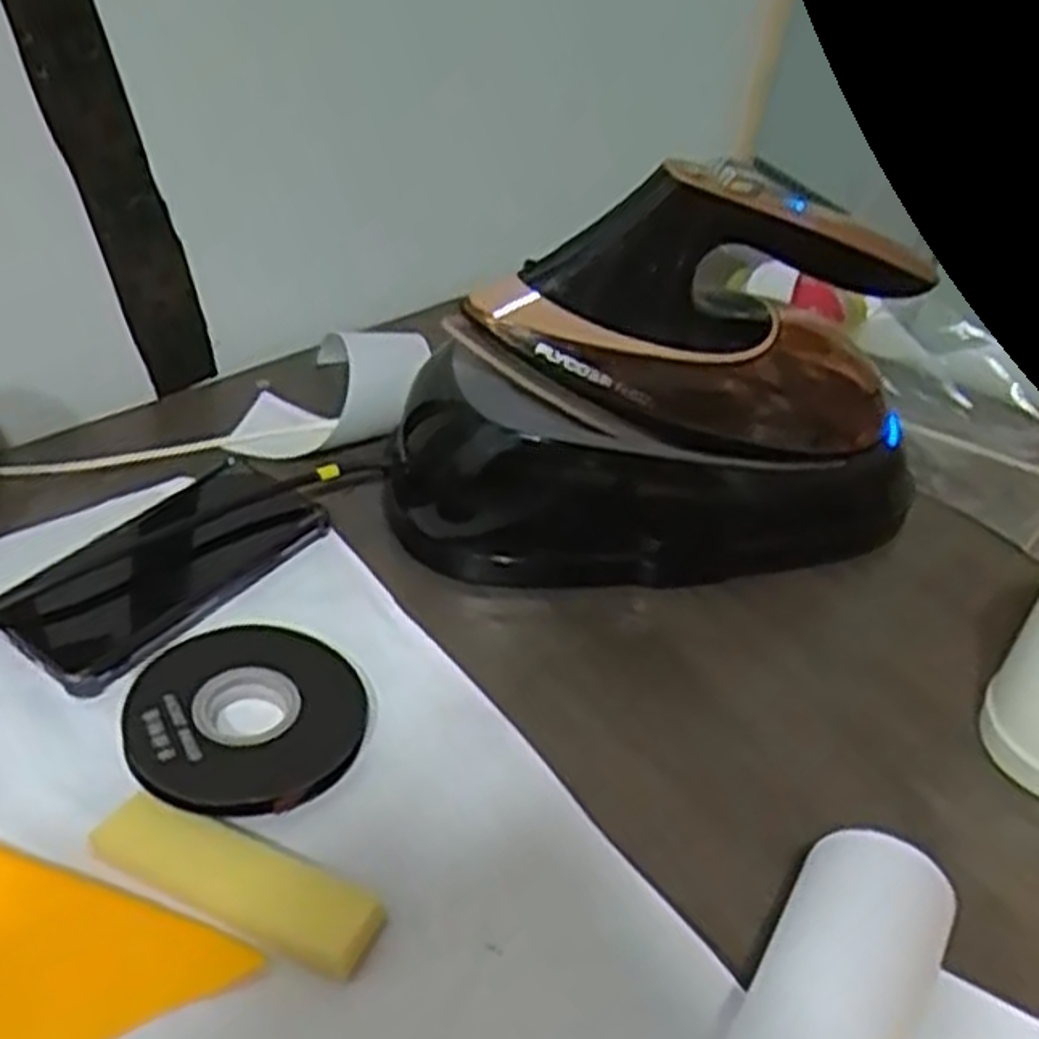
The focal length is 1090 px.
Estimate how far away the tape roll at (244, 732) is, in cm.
49.9
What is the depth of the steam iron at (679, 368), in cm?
57.8
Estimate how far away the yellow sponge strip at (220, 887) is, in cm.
43.9
